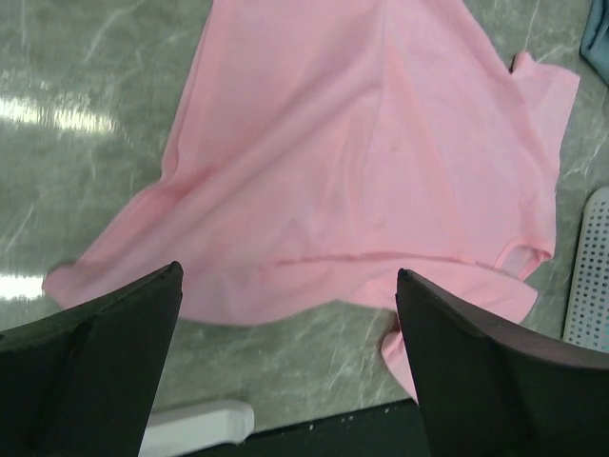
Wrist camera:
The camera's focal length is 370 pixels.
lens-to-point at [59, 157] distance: 9.9 in.
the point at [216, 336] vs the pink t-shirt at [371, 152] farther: The pink t-shirt at [371, 152].
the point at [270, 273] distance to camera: 13.4 in.
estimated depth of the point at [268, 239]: 13.2 in.
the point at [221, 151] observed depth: 12.0 in.
